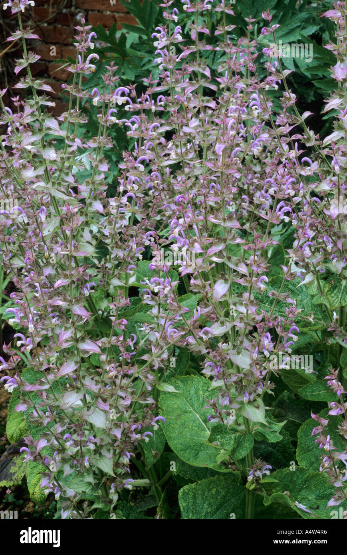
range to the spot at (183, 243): 1.42 m
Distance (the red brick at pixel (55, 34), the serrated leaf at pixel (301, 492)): 2.09 m
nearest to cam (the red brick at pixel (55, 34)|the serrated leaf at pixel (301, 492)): the serrated leaf
